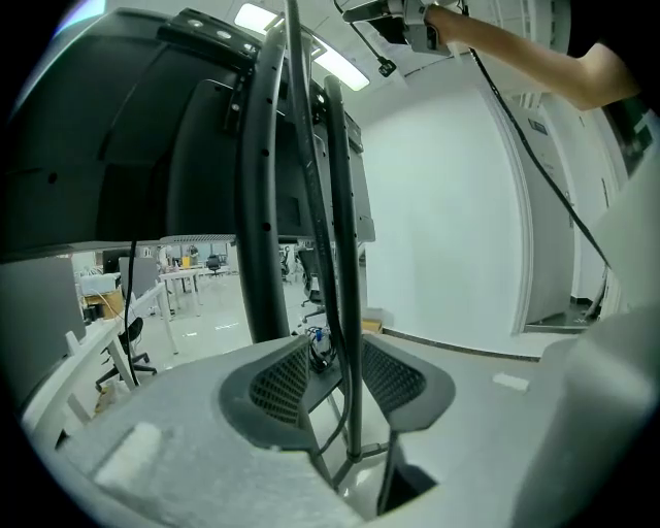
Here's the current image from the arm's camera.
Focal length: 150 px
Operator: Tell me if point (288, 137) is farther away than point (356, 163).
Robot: No.
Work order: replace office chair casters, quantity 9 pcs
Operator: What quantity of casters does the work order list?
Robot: The work order lists 9 pcs.
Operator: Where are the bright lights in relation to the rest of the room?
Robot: On the ceiling, above everything else
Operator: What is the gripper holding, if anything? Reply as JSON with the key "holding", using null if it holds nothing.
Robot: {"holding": null}
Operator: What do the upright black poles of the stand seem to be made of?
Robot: Black-painted metal
